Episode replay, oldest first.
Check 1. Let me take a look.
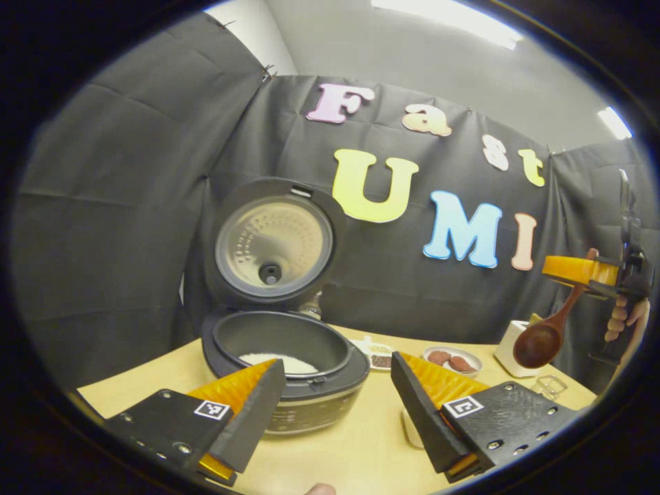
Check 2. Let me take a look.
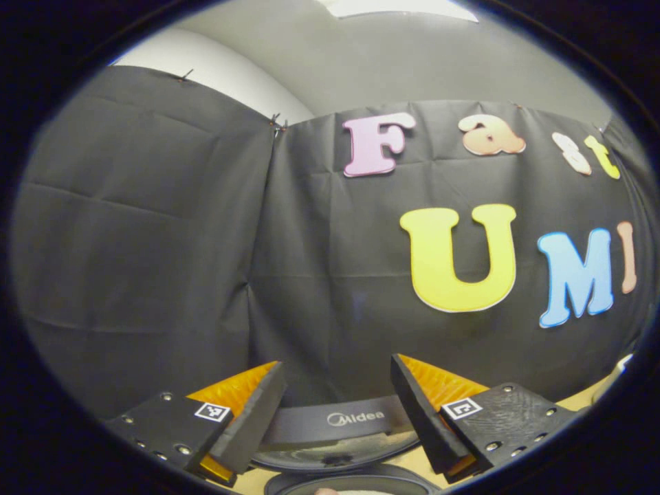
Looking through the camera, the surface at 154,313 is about 0.45 m away.
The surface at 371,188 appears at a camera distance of 0.77 m.
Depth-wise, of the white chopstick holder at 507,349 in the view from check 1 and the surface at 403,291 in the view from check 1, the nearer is the white chopstick holder at 507,349 in the view from check 1.
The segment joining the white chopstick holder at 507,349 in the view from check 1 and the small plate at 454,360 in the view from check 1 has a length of 0.24 m.
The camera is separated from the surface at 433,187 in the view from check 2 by 0.68 m.
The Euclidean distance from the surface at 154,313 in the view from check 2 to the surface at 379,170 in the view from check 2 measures 0.95 m.
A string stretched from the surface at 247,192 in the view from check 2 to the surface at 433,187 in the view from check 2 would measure 0.73 m.
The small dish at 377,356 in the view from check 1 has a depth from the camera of 0.59 m.
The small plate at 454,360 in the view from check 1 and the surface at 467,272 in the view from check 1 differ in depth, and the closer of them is the small plate at 454,360 in the view from check 1.
